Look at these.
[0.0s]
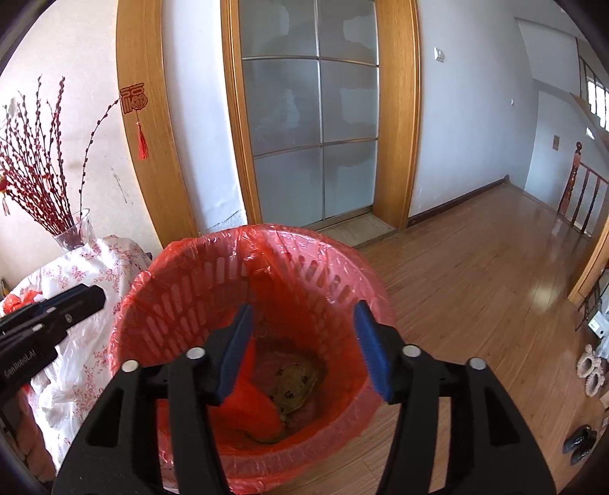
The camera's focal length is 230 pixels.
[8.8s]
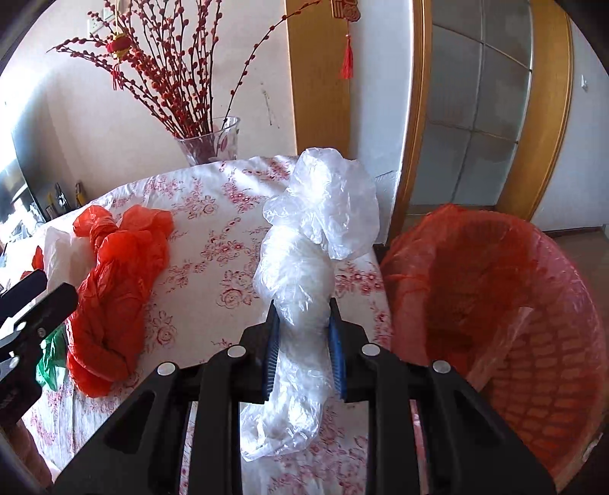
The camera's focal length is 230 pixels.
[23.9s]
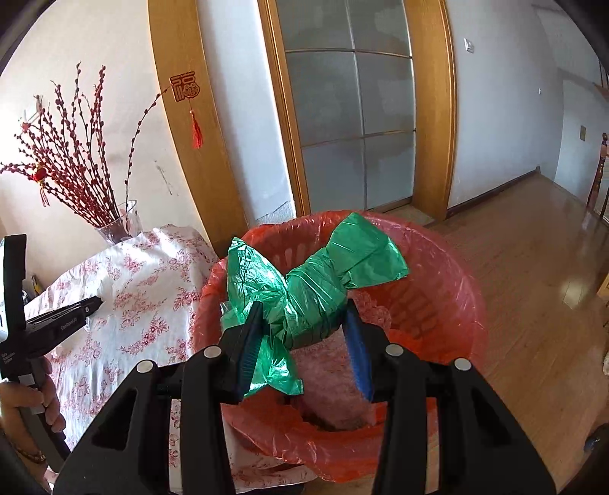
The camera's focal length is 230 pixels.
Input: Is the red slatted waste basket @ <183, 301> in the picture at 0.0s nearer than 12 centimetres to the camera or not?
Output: No
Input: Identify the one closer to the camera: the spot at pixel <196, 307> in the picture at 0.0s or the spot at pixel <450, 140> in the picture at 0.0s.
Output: It looks like the spot at pixel <196, 307> in the picture at 0.0s is nearer.
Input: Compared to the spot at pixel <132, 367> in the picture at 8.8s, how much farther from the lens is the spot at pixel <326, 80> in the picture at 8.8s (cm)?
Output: 41.3 centimetres more distance.
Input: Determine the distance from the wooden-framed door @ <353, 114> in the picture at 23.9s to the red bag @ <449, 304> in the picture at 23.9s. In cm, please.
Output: Roughly 119.3 centimetres.
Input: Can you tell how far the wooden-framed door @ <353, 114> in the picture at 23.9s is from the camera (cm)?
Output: About 110.4 centimetres.
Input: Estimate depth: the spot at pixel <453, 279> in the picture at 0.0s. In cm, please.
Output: 111.8 centimetres, roughly.
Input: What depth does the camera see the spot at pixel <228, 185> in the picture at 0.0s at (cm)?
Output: Roughly 81.3 centimetres from the viewpoint.
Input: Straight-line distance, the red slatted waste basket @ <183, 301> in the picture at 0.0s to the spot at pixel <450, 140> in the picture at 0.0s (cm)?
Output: Approximately 179.5 centimetres.
